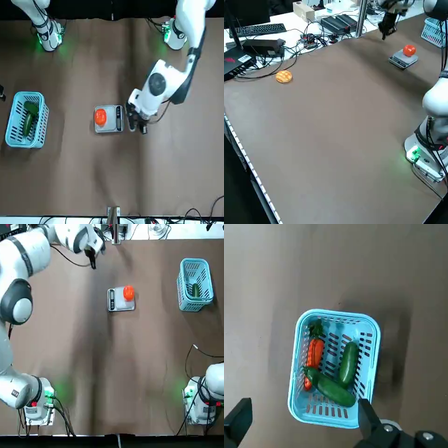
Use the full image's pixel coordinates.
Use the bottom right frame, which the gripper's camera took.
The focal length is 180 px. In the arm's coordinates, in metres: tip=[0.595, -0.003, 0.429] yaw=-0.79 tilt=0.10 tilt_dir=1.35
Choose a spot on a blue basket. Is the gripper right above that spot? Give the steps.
Blue basket: at (332, 365)
Spot straight below the gripper: (320, 350)
Error right in the picture ≈ 0.035 m
Error up in the picture ≈ -0.053 m
Picture right, in the arm's axes = (cos(yaw), sin(yaw)) = (cos(-0.79), sin(-0.79)) = (0.704, -0.710)
Picture up, in the arm's axes = (-sin(yaw), cos(yaw)) = (0.710, 0.704)
Move = error right × picture right + error up × picture up = 0.035 × (0.704, -0.710) + (-0.053) × (0.710, 0.704) = (-0.013, -0.062) m
Target = tip + move = (0.595, -0.003) + (-0.013, -0.062) = (0.582, -0.065) m
Length of the move = √((-0.013)² + (-0.062)²) = 0.063 m
Lined up (within 0.02 m)? 0.063 ≥ 0.02, so no
